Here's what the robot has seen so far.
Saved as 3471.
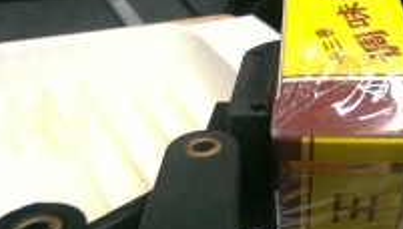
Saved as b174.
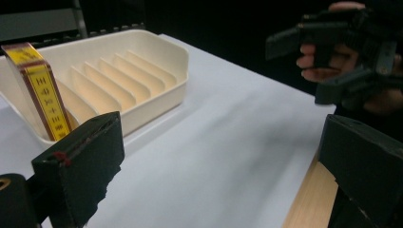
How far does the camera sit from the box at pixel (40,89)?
7.6 in
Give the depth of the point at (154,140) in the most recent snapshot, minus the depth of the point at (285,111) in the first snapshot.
9.0 in
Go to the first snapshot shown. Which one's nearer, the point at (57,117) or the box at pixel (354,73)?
The box at pixel (354,73)
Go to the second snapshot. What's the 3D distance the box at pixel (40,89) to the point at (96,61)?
6.3 in
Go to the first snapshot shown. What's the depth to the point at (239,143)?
3.3 in
